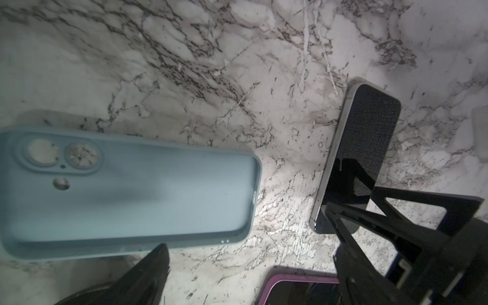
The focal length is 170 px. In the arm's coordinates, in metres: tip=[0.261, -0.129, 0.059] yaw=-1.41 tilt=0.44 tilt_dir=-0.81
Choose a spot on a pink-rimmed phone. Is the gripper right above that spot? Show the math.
Pink-rimmed phone: at (298, 289)
Spot straight below the gripper: (225, 207)
Error right in the picture ≈ 0.074 m
Error up in the picture ≈ -0.100 m
Picture right, in the arm's axes = (cos(yaw), sin(yaw)) = (cos(-1.41), sin(-1.41)) = (0.160, -0.987)
Picture up, in the arm's axes = (-sin(yaw), cos(yaw)) = (0.987, 0.160)
Move = error right × picture right + error up × picture up = 0.074 × (0.160, -0.987) + (-0.100) × (0.987, 0.160) = (-0.087, -0.089) m
Goal = tip + move = (0.261, -0.129) + (-0.087, -0.089) = (0.174, -0.218) m
Length of the move = √((-0.087)² + (-0.089)²) = 0.124 m
Lined up (within 0.02 m)? 0.124 ≥ 0.02, so no
